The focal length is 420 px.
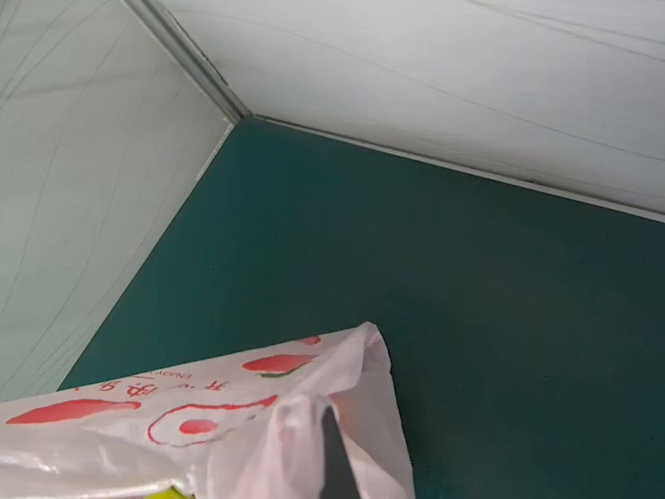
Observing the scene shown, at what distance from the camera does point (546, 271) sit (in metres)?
0.419

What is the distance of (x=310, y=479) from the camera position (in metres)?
0.077

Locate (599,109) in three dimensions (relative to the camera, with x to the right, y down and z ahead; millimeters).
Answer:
(195, -98, 315)

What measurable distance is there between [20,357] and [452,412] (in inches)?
23.84

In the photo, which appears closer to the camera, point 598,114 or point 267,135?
point 598,114

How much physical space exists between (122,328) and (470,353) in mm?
492

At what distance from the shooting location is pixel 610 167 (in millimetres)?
365

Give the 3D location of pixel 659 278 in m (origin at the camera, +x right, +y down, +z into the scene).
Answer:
(0.271, 0.020, 0.381)

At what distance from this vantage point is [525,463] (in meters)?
0.368

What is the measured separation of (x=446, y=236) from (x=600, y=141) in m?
0.170

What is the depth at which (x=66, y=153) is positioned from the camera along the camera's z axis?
1.831 ft

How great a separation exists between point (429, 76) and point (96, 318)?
614 mm

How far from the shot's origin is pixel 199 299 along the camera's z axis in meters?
0.584

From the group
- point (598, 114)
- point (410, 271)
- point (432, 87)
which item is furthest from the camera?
point (410, 271)

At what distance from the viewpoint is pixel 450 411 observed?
40.4 cm

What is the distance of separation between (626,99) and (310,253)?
350mm

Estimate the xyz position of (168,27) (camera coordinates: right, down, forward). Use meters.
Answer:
(-0.243, -0.309, 0.569)

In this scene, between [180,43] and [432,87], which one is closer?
[432,87]

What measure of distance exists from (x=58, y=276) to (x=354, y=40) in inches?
21.08

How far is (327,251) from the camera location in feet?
1.737

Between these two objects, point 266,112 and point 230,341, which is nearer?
point 230,341

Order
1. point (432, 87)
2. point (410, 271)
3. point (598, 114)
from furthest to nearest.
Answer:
point (410, 271) > point (432, 87) > point (598, 114)

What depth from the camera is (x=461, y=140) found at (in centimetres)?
44.5
